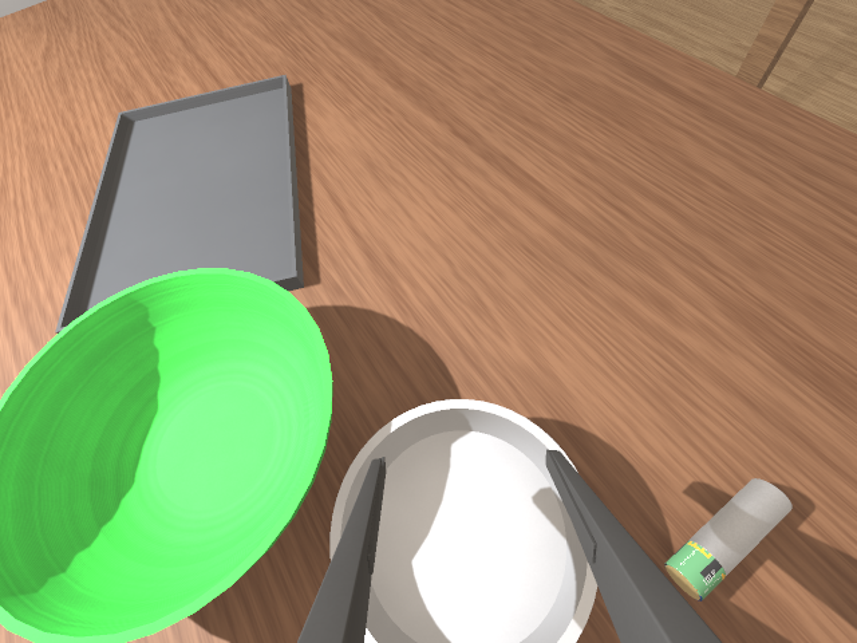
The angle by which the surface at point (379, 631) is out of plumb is 5°.
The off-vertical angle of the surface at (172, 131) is 90°.
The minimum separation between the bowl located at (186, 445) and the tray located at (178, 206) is 26 millimeters.
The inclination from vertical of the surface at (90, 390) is 34°.
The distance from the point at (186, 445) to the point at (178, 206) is 170 millimeters.
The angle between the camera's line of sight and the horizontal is 60°.
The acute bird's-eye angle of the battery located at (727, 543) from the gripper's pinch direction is 33°.
